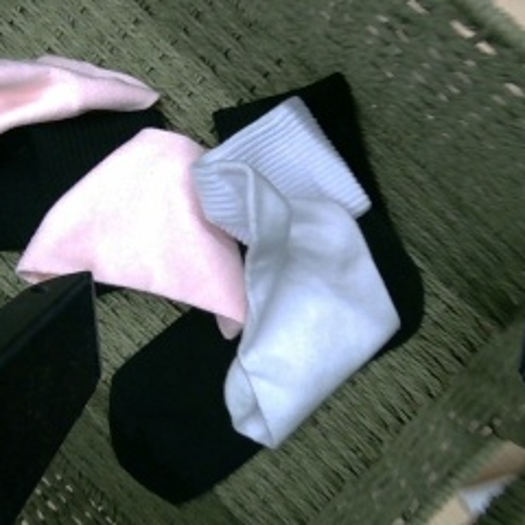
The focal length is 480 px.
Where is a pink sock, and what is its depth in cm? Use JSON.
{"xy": [125, 230], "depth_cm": 22.7}
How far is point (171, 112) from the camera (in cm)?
26.3
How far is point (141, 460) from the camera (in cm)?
25.0
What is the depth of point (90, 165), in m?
0.240
